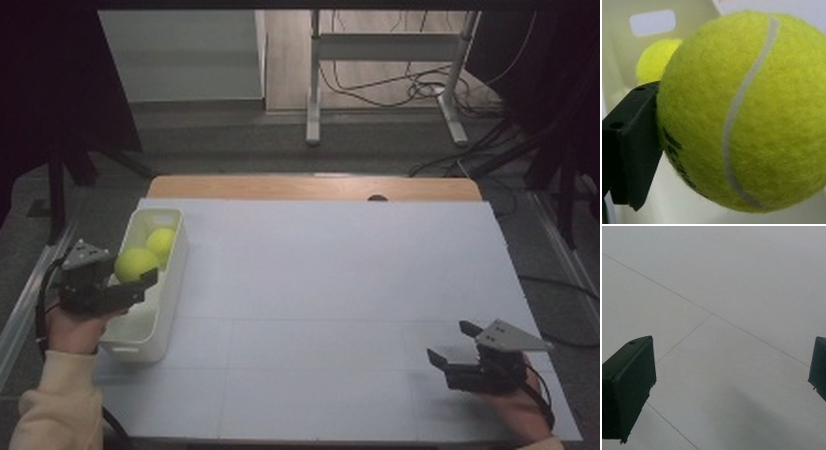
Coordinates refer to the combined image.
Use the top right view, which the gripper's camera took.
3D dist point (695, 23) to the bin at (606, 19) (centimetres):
7.5
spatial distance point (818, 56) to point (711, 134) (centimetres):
3.1
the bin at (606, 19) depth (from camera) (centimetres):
22.7
